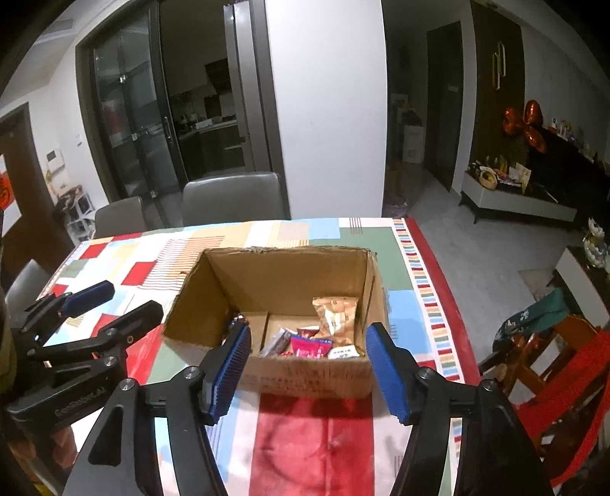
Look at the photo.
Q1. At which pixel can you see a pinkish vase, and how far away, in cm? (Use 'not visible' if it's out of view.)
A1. not visible

Q2. So is the tan packet further from the camera than 59 cm, would you say? (Use 'not visible' if it's out of view.)
A2. no

Q3. How far from the camera would you say the cardboard box at column 289, row 290 is? (Use 'not visible' if it's out of view.)
A3. around 34.2 cm

Q4. Where in the image do you see the pink packet, and how far from the camera (in cm)? (Use 'not visible' if it's out of view.)
A4. column 307, row 347, 31.7 cm

